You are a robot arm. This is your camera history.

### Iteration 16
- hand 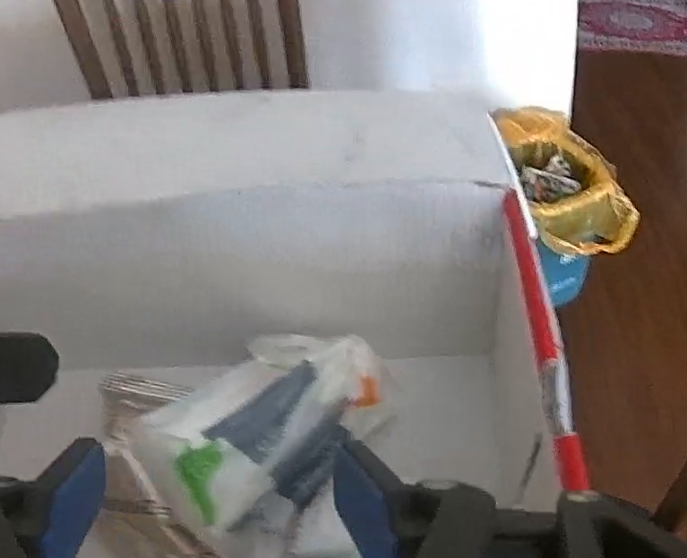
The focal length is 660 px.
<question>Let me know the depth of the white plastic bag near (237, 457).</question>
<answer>About 23.9 cm.</answer>

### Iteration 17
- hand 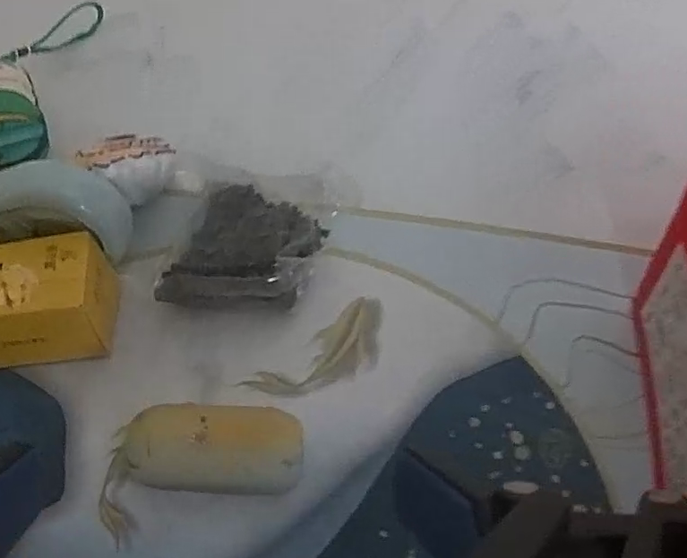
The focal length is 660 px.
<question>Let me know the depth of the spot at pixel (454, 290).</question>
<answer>About 23.5 cm.</answer>
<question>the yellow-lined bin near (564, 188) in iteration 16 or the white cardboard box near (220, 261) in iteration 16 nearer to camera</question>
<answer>The white cardboard box.</answer>
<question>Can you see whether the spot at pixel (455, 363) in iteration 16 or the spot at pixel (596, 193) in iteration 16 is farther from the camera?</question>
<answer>The spot at pixel (596, 193) in iteration 16.</answer>
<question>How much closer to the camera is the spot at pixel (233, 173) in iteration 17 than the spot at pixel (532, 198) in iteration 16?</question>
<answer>96.4 cm.</answer>
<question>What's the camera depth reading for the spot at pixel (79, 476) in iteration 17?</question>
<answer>About 18.8 cm.</answer>
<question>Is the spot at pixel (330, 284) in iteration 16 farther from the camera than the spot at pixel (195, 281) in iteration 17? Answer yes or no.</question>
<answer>Yes.</answer>
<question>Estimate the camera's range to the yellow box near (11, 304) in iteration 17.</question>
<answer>About 18.9 cm.</answer>
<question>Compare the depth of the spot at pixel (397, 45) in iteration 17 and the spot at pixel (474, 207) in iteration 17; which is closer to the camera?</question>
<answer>The spot at pixel (474, 207) in iteration 17.</answer>
